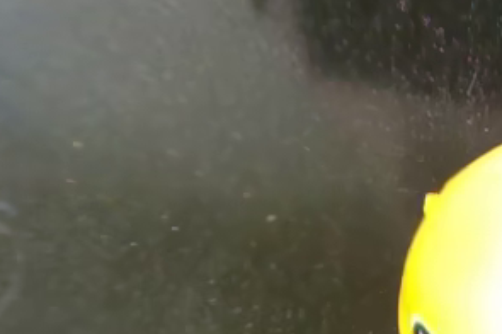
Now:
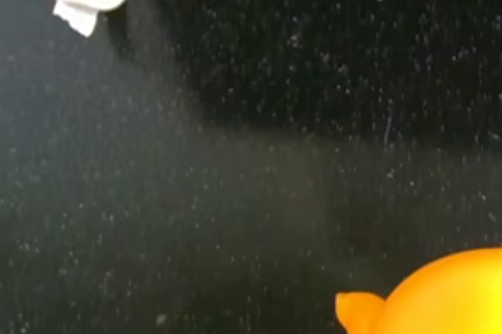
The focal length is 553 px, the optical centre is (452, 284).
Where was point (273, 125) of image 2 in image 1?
[377, 72]
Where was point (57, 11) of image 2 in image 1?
out of view
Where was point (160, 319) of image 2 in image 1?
[270, 218]
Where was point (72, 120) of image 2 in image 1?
[215, 54]
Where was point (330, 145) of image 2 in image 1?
[422, 93]
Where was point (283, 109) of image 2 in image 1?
[386, 60]
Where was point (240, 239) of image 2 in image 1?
[340, 161]
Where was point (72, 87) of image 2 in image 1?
[217, 28]
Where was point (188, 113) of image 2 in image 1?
[308, 56]
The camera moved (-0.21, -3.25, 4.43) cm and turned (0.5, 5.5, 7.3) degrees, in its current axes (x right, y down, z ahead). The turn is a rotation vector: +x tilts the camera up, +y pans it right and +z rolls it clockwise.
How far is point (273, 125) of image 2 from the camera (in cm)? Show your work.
Match in image 1: (377, 72)
Lens distortion: small
Without the rotation = (377, 72) rotated by (-0.5, -5.5, -7.3) degrees = (296, 88)
Disparity in y = 88 - 125 = -37 px
Pixels from centre = 88 - 284 = -196 px
Depth = (focal length × move down - pixels from centre × move ahead) / disparity = (553 × (-3.25) - (-196) × 4.43) / (-37) = (-1797.25 - (-868.28)) / (-37) = -928.97 / (-37) = 25.1 cm
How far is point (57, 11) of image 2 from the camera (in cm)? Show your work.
Match in image 1: out of view, so can't triangulate
Depth ≈ 27.8 cm
